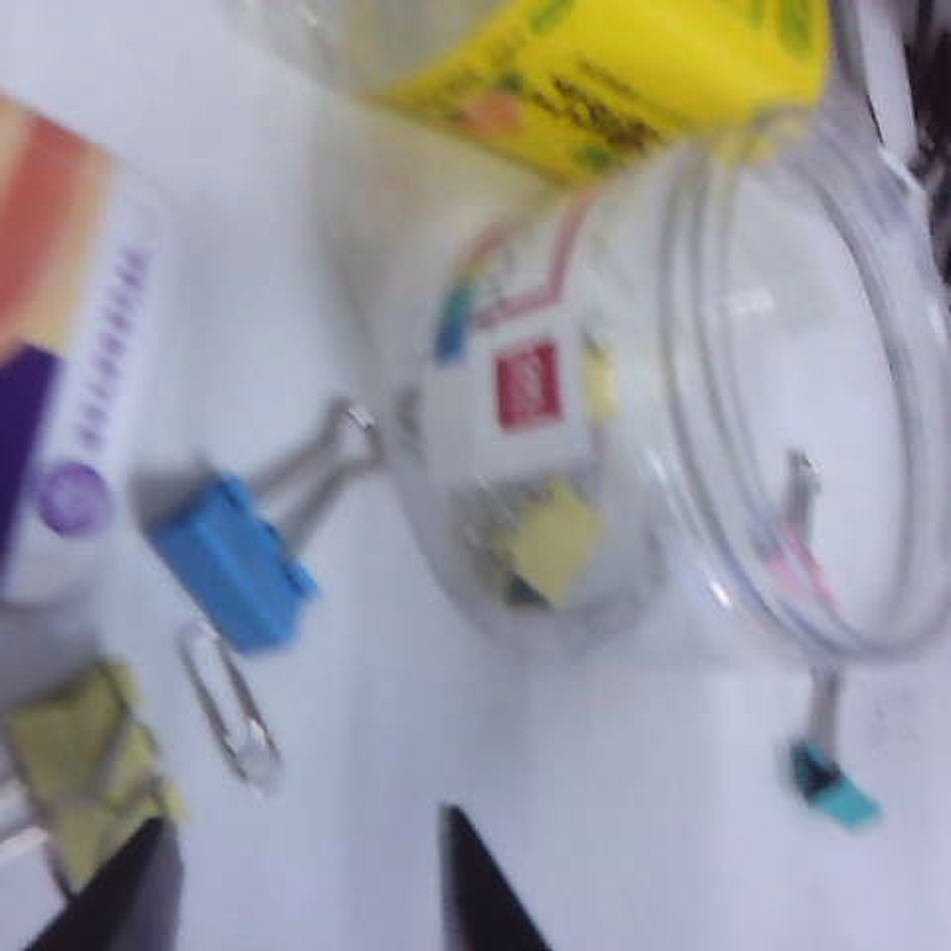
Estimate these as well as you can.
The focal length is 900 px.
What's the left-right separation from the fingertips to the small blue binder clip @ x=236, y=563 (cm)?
left: 1.5 cm
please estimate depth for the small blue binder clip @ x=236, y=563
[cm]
~13.4 cm
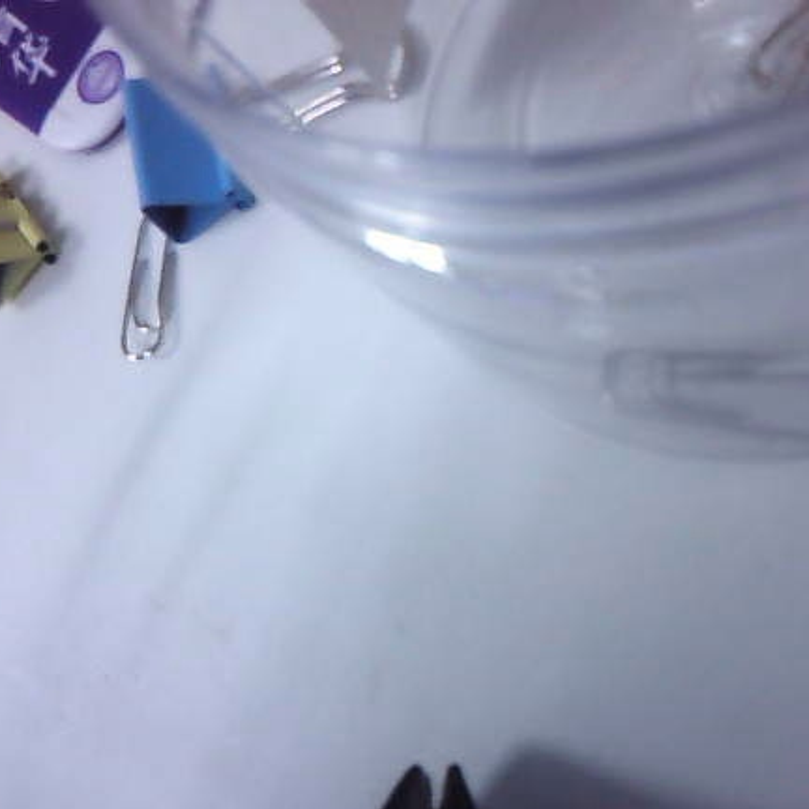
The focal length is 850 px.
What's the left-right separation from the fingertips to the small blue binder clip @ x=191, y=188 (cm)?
left: 4.5 cm
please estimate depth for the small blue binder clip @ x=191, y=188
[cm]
~13.6 cm
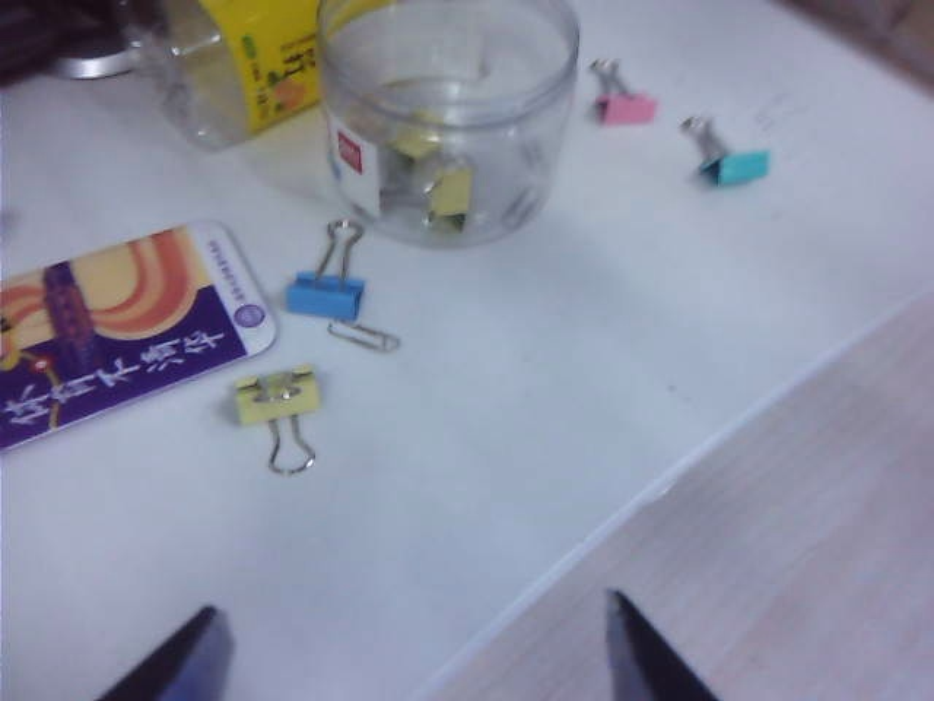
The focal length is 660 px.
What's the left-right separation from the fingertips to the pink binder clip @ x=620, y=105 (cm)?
right: 7.5 cm
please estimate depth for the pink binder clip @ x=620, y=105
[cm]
~32.1 cm
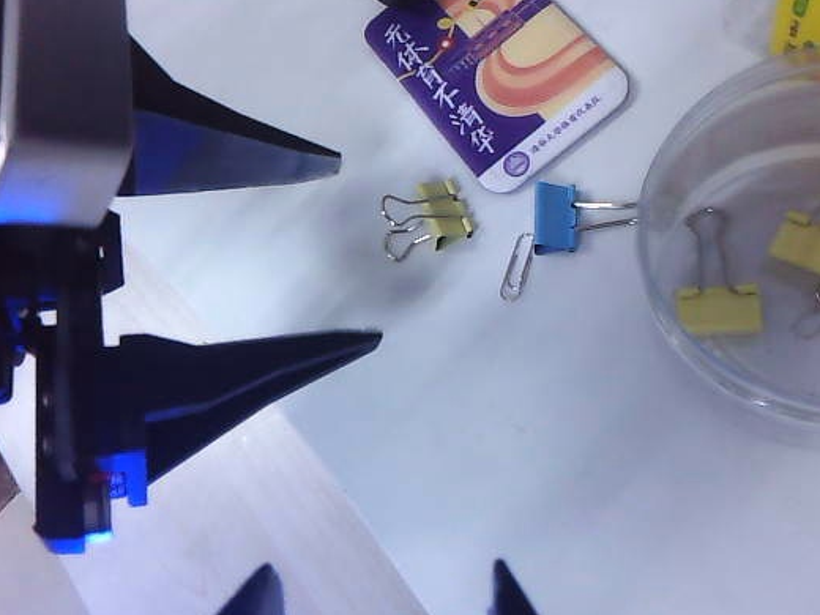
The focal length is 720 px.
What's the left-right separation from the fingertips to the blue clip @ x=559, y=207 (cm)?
right: 4.3 cm
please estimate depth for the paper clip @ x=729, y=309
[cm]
~23.0 cm
